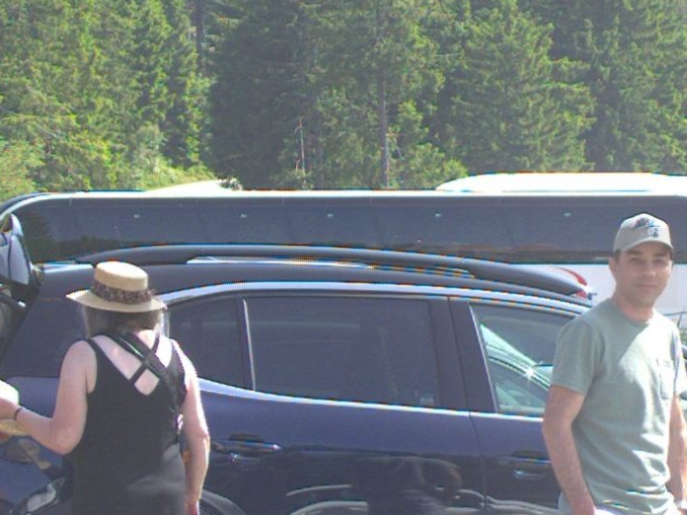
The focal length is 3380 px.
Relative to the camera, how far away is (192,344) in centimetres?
1067

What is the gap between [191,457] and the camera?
1059cm

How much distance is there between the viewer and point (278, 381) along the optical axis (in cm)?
1148

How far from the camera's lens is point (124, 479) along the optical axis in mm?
10524

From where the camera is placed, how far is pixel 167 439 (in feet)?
34.5
